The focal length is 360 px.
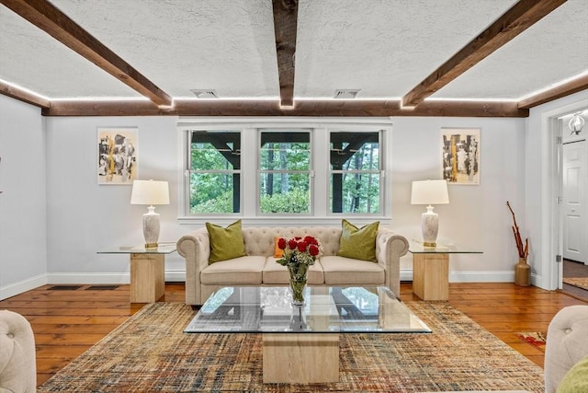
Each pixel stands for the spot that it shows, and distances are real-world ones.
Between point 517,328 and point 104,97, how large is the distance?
524 centimetres

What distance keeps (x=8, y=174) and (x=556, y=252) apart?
668cm

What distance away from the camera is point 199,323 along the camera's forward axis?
2.21m

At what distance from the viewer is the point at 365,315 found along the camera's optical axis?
2346 millimetres

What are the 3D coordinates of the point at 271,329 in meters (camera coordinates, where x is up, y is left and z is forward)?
(-0.78, 0.13, 2.10)

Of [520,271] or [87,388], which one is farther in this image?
[520,271]

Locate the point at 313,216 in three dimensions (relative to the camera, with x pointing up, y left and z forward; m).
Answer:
(-0.27, -0.27, 4.80)

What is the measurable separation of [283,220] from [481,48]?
2958mm

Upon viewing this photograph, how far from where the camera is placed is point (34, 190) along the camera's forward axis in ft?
14.9

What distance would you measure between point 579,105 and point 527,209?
1437 millimetres

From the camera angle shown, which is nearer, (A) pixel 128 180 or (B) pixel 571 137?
(A) pixel 128 180

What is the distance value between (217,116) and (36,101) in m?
2.20

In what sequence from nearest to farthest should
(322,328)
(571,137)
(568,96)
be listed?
(322,328) < (568,96) < (571,137)

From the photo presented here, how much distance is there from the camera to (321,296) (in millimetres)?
2768

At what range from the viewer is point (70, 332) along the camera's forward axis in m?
3.08

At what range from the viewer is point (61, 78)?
151 inches

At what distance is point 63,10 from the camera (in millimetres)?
2400

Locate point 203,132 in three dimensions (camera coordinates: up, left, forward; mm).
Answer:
(883, 1242, 4879)

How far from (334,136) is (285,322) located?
10.5 ft

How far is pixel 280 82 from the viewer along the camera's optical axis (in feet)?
11.8

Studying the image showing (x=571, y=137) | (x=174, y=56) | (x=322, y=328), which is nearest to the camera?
(x=322, y=328)

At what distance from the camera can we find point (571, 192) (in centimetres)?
636

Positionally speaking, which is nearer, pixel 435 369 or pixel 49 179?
pixel 435 369
